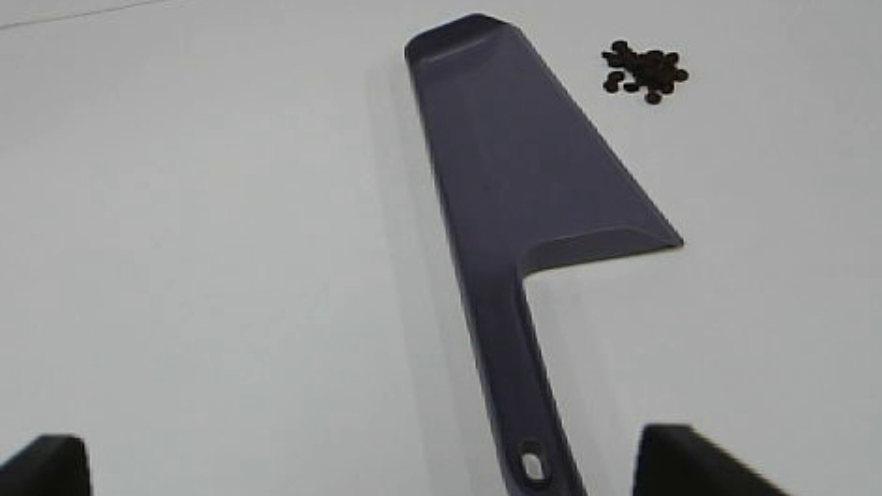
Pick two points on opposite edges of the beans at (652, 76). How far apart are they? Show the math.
Actual size ≈ 4.1 cm
Edges: (608, 66), (678, 82)
Apparent size = √((678 − 608)² + (82 − 66)²) = 72 px
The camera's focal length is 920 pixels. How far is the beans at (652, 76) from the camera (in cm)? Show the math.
Distance = focal length × actual size / apparent size = 920 × 4.1 / 72 = 52.4 cm
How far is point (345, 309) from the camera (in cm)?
45.8
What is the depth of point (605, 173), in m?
0.494
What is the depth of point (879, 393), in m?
0.395
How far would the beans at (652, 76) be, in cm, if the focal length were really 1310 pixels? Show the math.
Distance = focal length × actual size / apparent size = 1310 × 4.1 / 72 = 74.6 cm
